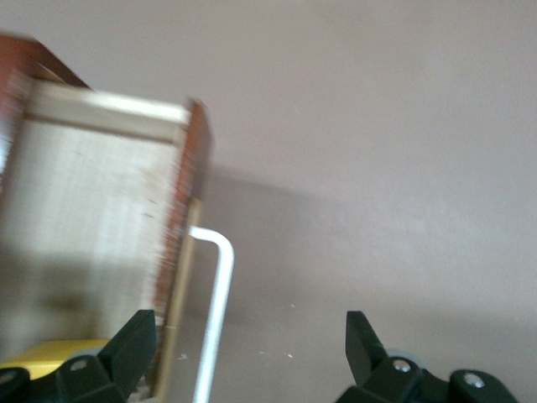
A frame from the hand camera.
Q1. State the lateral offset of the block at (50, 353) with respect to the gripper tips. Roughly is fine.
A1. left: 137 mm

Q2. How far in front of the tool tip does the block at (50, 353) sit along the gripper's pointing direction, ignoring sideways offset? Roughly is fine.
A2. 47 mm

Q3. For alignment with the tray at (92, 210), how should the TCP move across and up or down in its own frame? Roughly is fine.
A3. left: 130 mm / up: 50 mm

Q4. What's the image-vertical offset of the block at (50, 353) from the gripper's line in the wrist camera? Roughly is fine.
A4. down: 41 mm

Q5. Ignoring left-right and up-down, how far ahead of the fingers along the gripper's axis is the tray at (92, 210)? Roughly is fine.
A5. 95 mm

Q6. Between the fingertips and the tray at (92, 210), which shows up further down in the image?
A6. the fingertips

